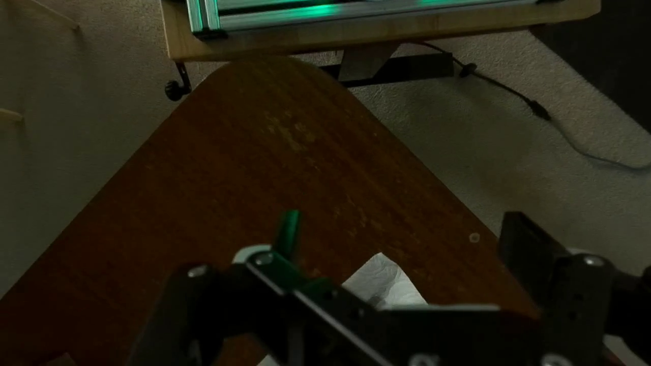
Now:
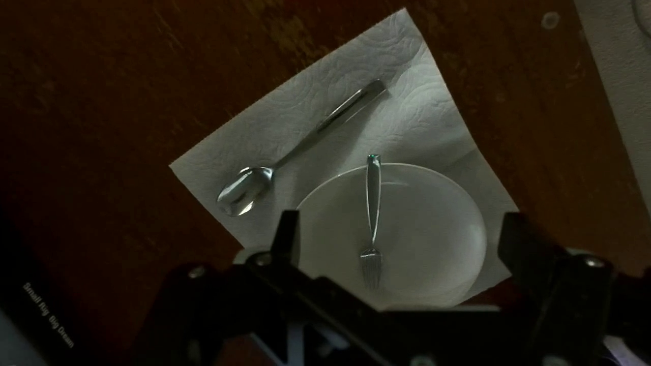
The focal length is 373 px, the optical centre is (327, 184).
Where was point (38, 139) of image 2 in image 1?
out of view
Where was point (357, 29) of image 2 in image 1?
[355, 267]
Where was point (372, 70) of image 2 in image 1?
[371, 289]
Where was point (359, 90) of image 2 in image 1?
hidden
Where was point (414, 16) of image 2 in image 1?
[388, 253]
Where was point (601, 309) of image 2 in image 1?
on the gripper
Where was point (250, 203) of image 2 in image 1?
out of view
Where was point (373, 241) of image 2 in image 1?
out of view
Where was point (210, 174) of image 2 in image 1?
out of view
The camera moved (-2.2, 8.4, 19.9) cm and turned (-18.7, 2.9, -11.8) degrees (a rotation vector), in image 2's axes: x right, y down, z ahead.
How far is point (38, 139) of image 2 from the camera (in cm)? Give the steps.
Match in image 1: out of view, so can't triangulate
Depth ~ 37.6 cm
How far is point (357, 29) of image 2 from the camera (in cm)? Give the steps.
Match in image 1: (355, 267)
Lens distortion: small
Corrected for the turn = (355, 267) rotated by (18.7, -2.9, 11.8) degrees = (331, 147)
Shift in y = 147 - 29 = 118 px
Pixels from centre = 147 - 184 = -37 px
Depth = (focal length * move down - pixels from centre * move ahead) / shift = (373 * 8.4 - (-37) * 19.9) / 118 = (3133.2 - (-736.3)) / 118 = 3869.5 / 118 = 32.8 cm
